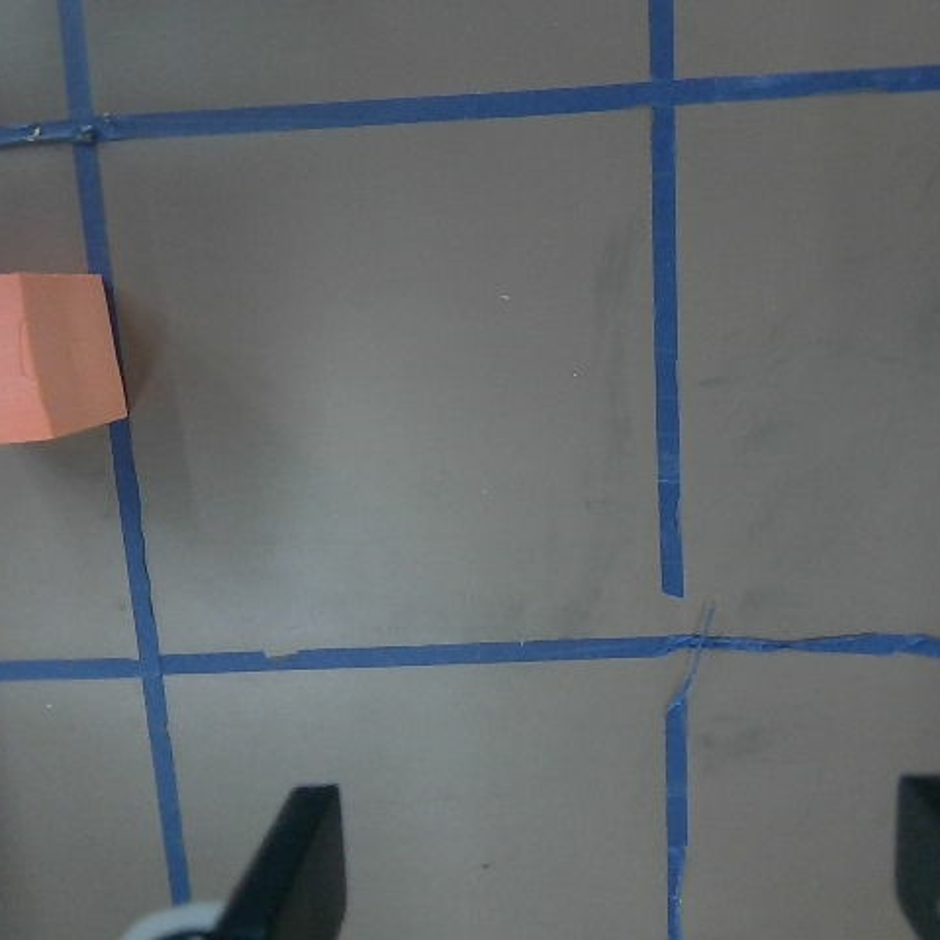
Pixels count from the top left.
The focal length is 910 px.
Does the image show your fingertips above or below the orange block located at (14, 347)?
The fingertips appear below the orange block located at (14, 347) in the image.
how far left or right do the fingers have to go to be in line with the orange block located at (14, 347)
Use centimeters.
Best guess: 21.3 cm left.
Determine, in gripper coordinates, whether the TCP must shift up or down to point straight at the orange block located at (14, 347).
You'd move up.
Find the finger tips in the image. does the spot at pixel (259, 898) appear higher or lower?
The spot at pixel (259, 898) is lower in the image.
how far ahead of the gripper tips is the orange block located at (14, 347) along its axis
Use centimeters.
18.8 cm more.
